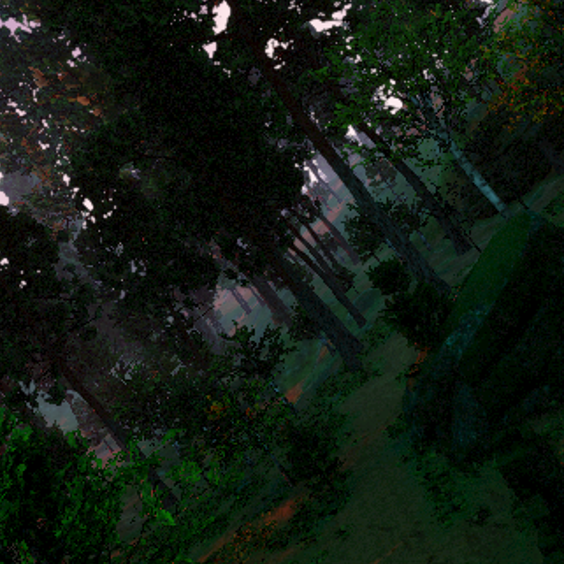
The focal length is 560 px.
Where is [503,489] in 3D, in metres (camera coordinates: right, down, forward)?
(6.65, 6.20, 16.89)

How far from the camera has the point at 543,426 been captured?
1712 cm

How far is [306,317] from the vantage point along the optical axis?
47397 millimetres

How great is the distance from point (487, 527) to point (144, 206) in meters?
32.8

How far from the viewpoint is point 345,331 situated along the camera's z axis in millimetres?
37840

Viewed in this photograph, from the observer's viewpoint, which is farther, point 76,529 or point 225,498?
point 225,498

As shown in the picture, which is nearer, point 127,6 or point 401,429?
point 401,429

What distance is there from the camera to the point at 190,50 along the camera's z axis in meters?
34.6

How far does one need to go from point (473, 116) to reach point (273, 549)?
42218 millimetres

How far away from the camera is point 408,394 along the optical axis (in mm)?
22470

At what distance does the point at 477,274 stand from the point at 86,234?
5535 centimetres

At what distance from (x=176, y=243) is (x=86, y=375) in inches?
1180

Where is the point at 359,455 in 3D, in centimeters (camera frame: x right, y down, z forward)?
(345, 767, 2505)

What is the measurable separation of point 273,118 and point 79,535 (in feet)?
98.1

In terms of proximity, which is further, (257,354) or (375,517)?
(257,354)

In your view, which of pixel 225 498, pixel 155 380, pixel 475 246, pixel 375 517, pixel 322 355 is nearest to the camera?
pixel 375 517

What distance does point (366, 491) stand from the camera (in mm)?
21400

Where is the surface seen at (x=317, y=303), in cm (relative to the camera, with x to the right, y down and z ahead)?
(239, 138, 3774)

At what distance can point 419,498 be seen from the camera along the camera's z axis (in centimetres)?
1884

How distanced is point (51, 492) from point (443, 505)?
12.5 meters

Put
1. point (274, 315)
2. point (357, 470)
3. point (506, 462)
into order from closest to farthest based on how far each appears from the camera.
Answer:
1. point (506, 462)
2. point (357, 470)
3. point (274, 315)

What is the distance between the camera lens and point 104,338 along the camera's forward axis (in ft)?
237

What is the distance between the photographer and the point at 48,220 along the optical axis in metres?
73.9
